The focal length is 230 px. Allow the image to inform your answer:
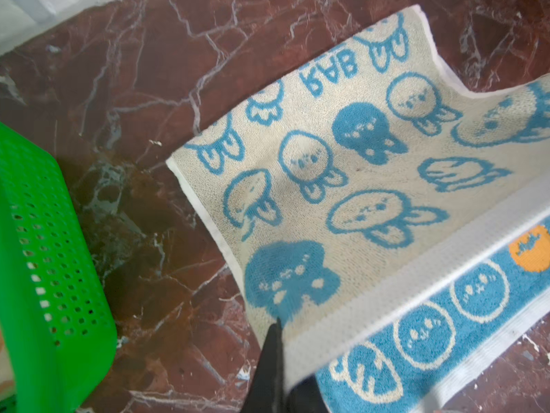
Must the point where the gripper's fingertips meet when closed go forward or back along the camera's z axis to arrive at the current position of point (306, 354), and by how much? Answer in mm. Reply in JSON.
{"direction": "back", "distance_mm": 21}

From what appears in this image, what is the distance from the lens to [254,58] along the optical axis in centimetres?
22.8

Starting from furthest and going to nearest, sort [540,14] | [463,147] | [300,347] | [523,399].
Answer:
[540,14] > [523,399] > [463,147] > [300,347]

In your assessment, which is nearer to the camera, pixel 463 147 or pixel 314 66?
pixel 463 147

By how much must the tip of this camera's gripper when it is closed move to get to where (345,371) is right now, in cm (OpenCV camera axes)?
(5.1, 6.9, 8.5)

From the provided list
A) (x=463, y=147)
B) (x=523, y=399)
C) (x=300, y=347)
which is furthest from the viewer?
(x=523, y=399)

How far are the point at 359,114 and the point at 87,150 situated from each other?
251 mm

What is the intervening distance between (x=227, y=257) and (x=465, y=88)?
0.260 m

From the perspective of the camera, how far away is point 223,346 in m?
0.194

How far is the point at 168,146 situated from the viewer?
220 mm

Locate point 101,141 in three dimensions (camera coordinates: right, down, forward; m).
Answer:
(-0.161, -0.057, 0.224)

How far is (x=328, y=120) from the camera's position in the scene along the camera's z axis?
0.669 ft

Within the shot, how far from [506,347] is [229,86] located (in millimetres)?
319

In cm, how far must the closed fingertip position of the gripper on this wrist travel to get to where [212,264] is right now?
12.3

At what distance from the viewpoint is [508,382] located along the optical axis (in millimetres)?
177

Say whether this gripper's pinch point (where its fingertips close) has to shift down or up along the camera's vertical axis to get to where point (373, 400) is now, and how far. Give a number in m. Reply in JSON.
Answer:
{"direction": "down", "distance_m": 0.089}

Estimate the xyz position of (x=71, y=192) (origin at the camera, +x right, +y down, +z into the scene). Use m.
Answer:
(-0.183, -0.012, 0.219)

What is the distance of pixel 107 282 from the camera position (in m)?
0.206

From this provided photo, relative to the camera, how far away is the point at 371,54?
20.8 cm

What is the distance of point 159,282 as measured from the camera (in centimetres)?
20.3

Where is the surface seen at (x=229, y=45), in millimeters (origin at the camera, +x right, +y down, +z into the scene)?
(-44, -149, 231)

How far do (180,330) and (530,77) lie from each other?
388mm

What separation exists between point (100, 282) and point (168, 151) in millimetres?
117

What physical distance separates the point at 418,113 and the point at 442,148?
54 mm

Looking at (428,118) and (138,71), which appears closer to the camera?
(428,118)

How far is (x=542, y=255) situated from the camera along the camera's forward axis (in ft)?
0.606

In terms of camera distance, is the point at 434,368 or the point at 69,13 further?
the point at 69,13
